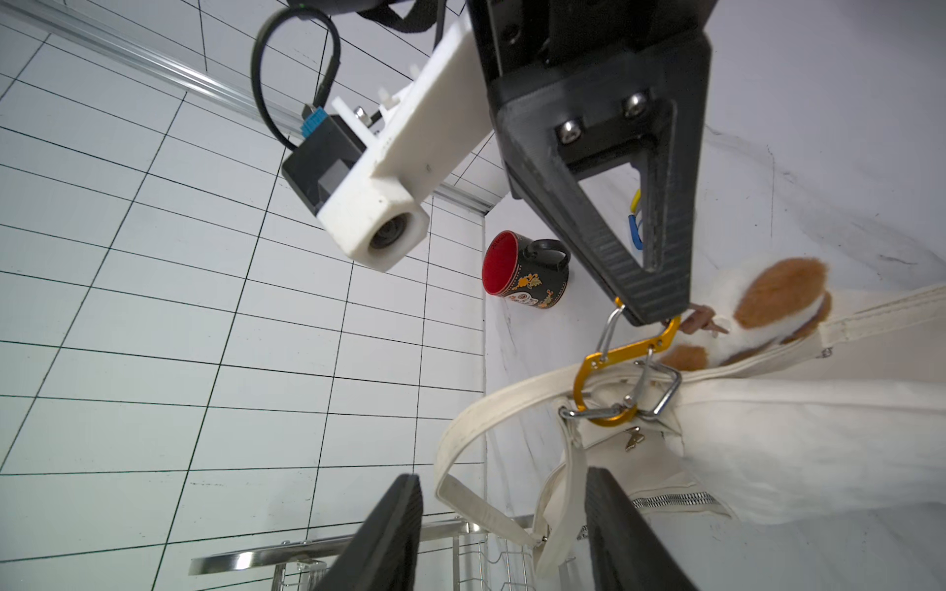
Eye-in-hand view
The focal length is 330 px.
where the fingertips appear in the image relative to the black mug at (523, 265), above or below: Below
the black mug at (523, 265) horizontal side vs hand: Right
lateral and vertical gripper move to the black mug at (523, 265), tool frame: 5.1cm to the right and 9.5cm down
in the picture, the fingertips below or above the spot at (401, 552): Above
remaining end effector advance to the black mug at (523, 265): 39.5cm
